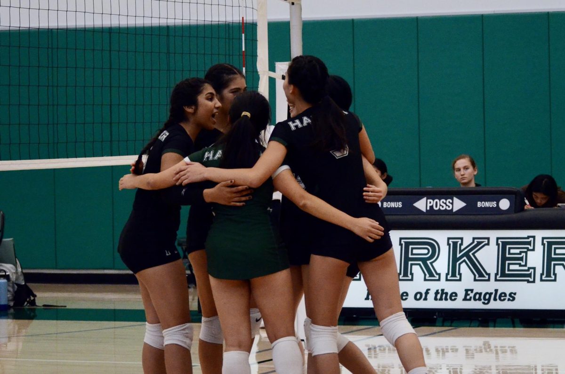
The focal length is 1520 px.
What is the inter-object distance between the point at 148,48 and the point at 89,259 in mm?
2996

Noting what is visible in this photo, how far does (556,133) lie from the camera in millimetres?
18891

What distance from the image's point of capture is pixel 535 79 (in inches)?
746

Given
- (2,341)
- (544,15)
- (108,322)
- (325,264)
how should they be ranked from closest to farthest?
(325,264)
(2,341)
(108,322)
(544,15)

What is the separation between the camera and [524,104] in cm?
1902

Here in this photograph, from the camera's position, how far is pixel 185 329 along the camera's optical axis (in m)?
6.30

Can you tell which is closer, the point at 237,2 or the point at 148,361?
the point at 148,361

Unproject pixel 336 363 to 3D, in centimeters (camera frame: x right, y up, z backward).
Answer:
(21, -69, -588)

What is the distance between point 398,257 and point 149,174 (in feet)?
20.7

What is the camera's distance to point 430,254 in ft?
39.9

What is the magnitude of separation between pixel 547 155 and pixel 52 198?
22.4 feet

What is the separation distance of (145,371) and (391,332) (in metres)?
1.28

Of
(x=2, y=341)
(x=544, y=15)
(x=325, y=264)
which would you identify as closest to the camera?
(x=325, y=264)

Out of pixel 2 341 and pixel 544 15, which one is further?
pixel 544 15

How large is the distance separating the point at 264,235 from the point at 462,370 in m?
3.18

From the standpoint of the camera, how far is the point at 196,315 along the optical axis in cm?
1412

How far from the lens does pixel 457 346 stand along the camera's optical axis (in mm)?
10156

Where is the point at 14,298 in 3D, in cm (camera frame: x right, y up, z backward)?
(-290, -121, -1642)

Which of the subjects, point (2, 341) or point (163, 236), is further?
point (2, 341)

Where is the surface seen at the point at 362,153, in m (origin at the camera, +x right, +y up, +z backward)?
(0.34, 0.14, -6.41)

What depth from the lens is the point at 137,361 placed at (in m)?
9.60

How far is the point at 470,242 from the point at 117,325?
3203 millimetres

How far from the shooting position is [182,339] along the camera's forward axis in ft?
20.6
